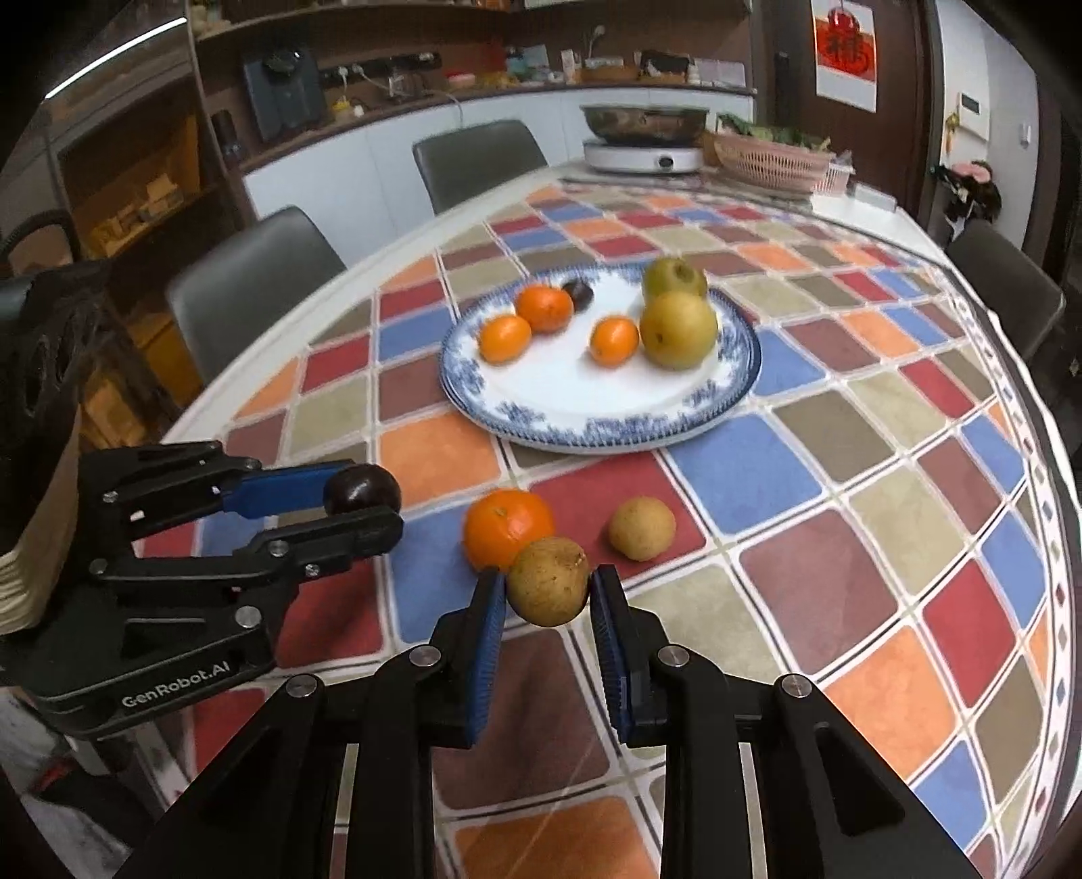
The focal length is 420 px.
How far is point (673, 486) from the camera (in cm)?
19.9
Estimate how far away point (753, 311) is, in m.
0.293
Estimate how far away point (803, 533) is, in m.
0.171
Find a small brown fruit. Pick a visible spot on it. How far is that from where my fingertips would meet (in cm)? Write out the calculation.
Where the fingertips would meet: pixel (550, 580), depth: about 12.9 cm
Small brown fruit: pixel (548, 581), depth: about 11.1 cm
Forward = object depth - fingertip depth = 11.1 - 12.9 = -1.8 cm
Right of the fingertips: about -0.1 cm
Down from the fingertips: about -0.5 cm
Straight-line distance = sqrt(forward^2 + right^2 + down^2) = sqrt((-1.8)^2 + (-0.1)^2 + (-0.5)^2) = 1.9 cm
